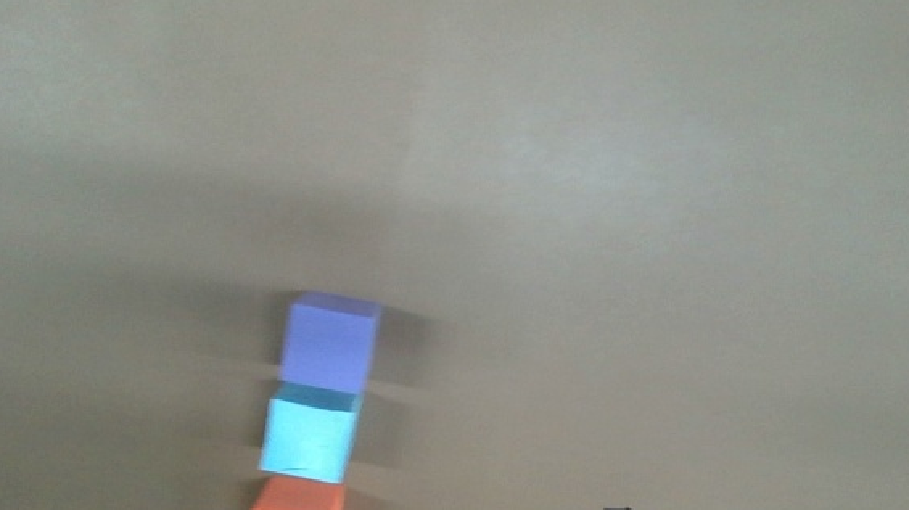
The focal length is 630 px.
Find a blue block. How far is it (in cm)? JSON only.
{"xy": [312, 422], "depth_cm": 46.9}
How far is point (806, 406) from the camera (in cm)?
53.7
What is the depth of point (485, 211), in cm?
49.9
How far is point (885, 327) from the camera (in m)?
0.53
